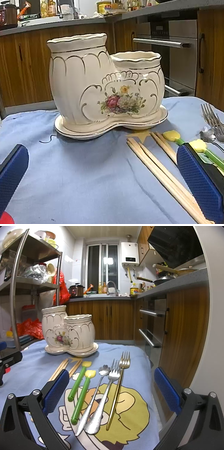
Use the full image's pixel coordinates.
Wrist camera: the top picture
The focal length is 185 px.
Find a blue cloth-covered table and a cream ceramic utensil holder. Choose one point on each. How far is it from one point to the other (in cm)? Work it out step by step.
Blue cloth-covered table: at (79, 184), depth ≈ 18.4 cm
Cream ceramic utensil holder: at (108, 91), depth ≈ 24.3 cm
Offset across the image ≈ 10.7 cm
Depth offset = 24.3 - 18.4 = 5.9 cm
Total distance = √(offset across the image² + depth offset²) = √(10.7² + 5.9²) = 12.2 cm
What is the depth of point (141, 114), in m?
0.263
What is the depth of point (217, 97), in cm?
55.4
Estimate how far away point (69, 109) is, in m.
0.243
